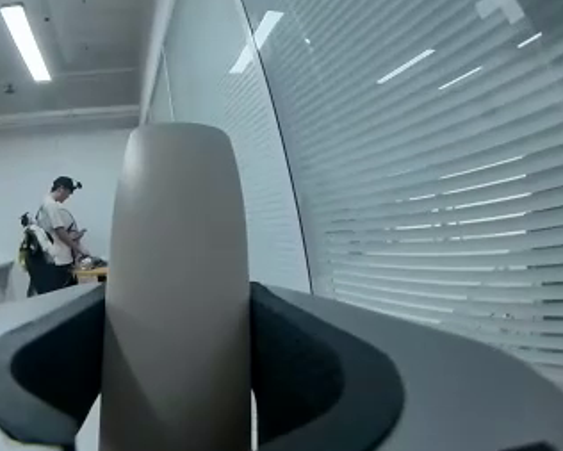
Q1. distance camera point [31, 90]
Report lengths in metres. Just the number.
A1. 2.49

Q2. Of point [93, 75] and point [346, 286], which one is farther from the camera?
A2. point [93, 75]

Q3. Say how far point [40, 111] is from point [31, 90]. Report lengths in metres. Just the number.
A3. 0.60

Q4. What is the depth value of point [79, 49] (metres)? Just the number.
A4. 2.41

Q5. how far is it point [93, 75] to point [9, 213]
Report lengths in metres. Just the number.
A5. 2.55

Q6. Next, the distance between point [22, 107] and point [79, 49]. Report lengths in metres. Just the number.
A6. 1.34

